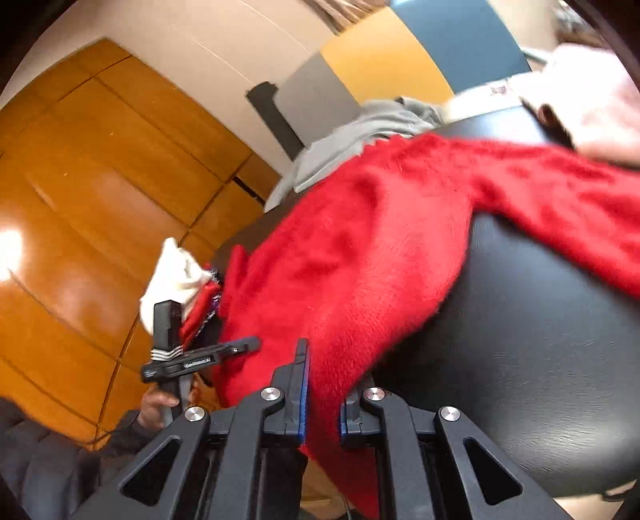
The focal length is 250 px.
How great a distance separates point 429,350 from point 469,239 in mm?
119

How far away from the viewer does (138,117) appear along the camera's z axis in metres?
0.91

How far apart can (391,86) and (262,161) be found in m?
1.12

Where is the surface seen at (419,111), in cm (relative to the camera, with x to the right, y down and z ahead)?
(36.4, -61.6, 68.9)

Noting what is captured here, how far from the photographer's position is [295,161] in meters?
1.09

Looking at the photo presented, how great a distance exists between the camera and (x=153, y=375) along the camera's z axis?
0.25m

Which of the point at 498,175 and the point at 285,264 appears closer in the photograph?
the point at 498,175

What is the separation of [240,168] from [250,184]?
0.431ft

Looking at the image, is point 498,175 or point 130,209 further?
point 130,209

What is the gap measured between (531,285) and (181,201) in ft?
4.67

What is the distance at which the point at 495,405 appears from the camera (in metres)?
0.12

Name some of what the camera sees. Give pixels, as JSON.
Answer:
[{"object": "dark round table", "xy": [540, 360]}]

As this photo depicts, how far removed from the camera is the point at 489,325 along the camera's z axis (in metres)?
0.16

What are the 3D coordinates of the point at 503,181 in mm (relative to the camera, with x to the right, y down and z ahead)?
(203, -109, 199)

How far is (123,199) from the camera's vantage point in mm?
895

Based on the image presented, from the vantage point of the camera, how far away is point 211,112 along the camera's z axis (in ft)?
4.19

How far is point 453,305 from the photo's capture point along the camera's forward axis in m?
0.19

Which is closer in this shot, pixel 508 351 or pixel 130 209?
pixel 508 351
